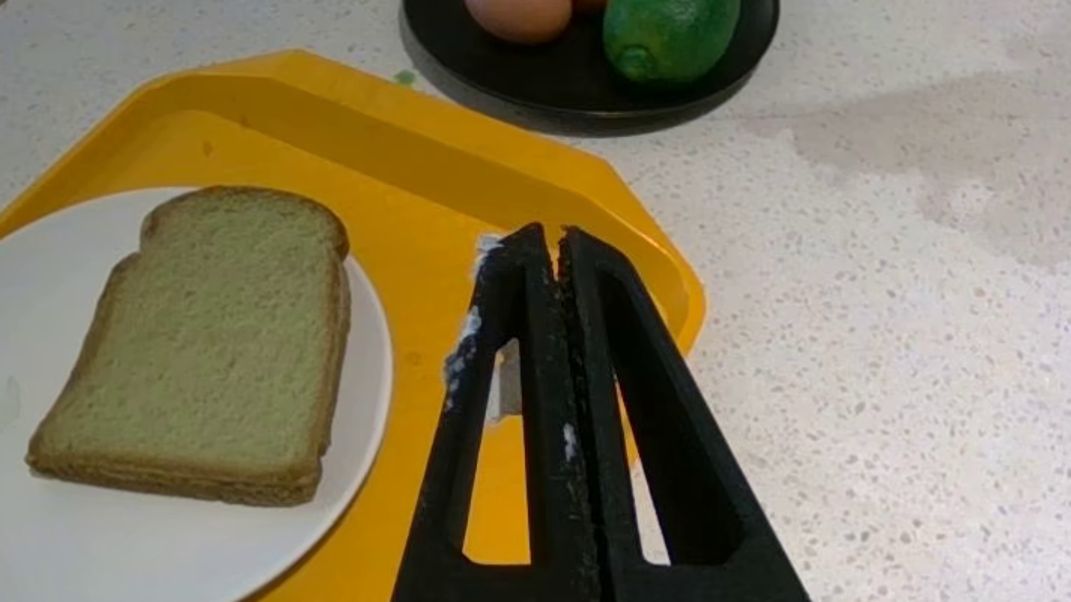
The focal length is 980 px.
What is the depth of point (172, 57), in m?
0.532
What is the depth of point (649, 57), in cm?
46.8
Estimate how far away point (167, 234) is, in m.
0.414
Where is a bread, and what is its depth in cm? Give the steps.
Position in the image: (206, 340)
Endpoints: (90, 320), (342, 366)
Apparent size = sqrt((342 - 90)^2 + (366 - 320)^2) = 256 px
True size: about 10.5 cm
Depth = focal length * true size / apparent size = 980 * 10.5 / 256 = 40.2 cm
